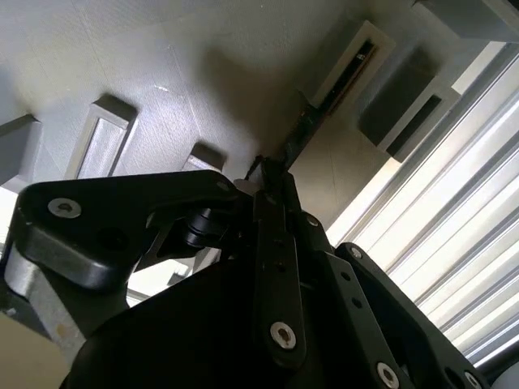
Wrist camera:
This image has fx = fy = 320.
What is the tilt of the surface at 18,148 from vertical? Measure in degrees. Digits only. 4
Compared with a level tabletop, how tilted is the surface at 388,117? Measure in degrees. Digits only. 87
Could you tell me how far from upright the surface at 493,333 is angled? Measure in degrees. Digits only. 89
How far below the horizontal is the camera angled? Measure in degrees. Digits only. 61
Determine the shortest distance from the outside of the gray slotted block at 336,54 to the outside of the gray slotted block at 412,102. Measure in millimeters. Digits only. 19
